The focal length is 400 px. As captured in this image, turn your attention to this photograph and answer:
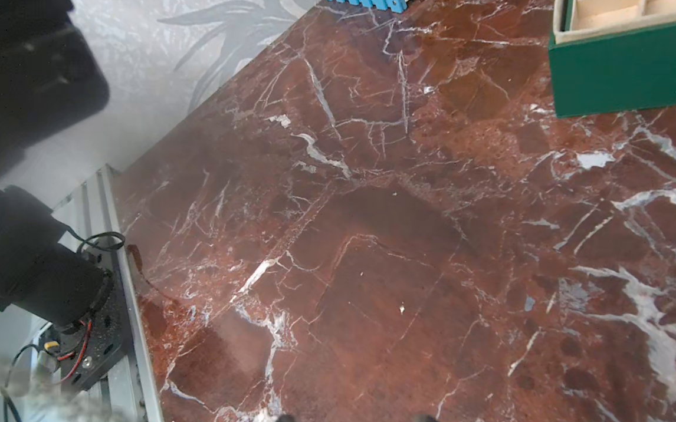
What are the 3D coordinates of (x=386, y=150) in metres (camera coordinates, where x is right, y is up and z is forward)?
(0.045, 0.052, 0.366)

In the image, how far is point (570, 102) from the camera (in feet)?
0.92

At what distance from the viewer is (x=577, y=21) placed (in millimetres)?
266

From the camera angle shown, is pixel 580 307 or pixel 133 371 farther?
pixel 133 371

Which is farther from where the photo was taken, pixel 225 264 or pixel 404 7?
pixel 404 7

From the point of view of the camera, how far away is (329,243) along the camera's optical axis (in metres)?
0.33

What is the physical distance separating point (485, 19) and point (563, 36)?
0.18 m

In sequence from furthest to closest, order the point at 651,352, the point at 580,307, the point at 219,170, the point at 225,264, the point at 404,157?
the point at 219,170, the point at 225,264, the point at 404,157, the point at 580,307, the point at 651,352

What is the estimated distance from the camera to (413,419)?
221 millimetres

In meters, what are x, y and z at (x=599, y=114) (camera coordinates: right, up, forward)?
(0.188, 0.065, 0.277)

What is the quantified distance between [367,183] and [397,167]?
0.096ft

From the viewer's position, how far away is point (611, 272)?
214mm

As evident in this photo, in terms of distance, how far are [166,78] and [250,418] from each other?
1.896ft

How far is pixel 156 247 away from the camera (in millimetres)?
457

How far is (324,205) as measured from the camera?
0.36m

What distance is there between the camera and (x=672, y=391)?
0.17m

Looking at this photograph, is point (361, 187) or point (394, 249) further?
point (361, 187)

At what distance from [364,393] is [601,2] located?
0.964 ft

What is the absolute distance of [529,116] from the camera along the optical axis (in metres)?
0.31

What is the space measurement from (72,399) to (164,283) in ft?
0.38

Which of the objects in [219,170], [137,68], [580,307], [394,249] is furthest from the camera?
[137,68]

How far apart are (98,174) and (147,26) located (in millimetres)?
240

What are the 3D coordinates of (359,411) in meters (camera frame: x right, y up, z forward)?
(0.013, -0.111, 0.238)
